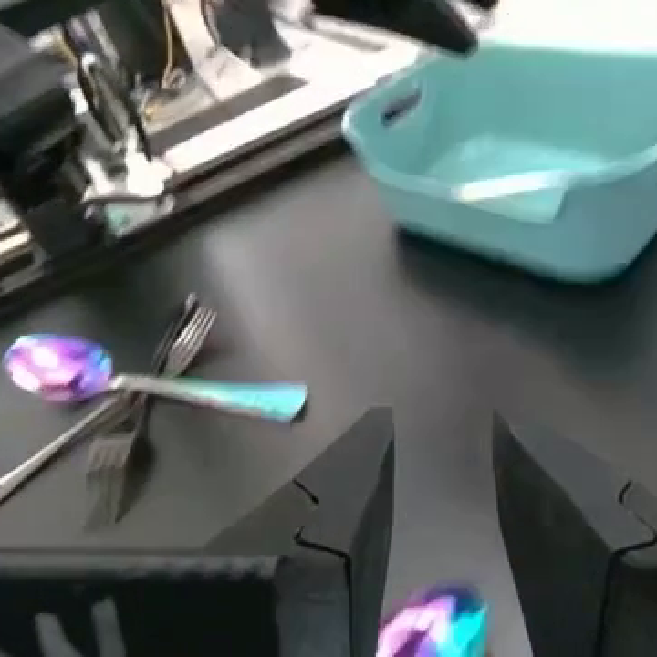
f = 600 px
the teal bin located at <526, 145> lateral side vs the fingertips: Right.
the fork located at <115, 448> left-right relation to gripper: Left.
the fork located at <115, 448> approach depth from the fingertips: 18.4 centimetres.
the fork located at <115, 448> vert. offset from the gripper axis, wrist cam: Down: 11.7 centimetres.
